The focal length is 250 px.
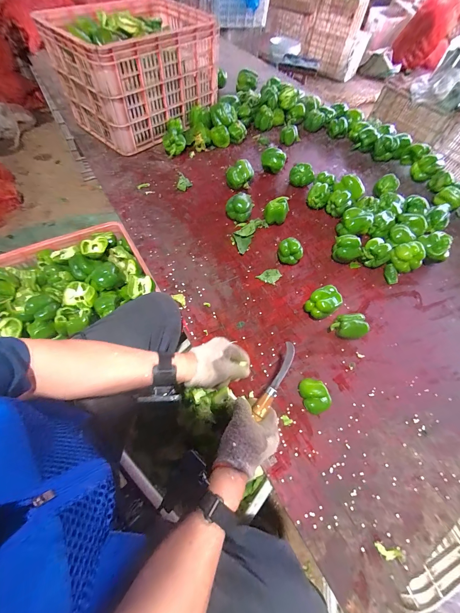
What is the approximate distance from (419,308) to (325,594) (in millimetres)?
736

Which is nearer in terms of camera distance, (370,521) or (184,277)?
(370,521)

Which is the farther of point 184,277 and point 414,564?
point 184,277

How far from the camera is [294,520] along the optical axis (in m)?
0.407

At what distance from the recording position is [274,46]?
203.3 cm

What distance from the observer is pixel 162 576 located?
271 mm

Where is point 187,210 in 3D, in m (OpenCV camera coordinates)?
(-0.135, -0.302, 0.773)

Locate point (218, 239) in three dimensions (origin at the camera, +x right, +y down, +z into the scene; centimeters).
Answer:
(-3.4, -19.4, 71.6)

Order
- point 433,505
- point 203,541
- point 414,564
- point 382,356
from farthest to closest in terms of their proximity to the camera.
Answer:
point 382,356, point 433,505, point 414,564, point 203,541

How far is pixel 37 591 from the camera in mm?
183

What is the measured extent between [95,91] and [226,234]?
1.899 ft

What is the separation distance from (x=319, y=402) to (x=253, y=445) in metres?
0.190

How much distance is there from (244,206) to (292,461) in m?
0.636

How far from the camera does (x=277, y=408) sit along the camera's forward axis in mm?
495

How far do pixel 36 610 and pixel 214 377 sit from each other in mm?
273

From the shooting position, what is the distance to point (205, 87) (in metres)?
0.938

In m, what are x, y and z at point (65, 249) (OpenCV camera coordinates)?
(-0.484, -0.169, 0.724)

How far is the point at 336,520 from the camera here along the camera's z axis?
1.346ft

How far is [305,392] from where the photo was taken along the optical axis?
0.496m

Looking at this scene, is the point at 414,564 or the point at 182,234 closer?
the point at 414,564

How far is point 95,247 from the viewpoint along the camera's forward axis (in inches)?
27.28

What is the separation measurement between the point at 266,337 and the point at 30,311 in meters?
0.595

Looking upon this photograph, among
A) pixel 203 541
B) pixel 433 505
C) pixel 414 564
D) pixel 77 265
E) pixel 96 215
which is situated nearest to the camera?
pixel 203 541
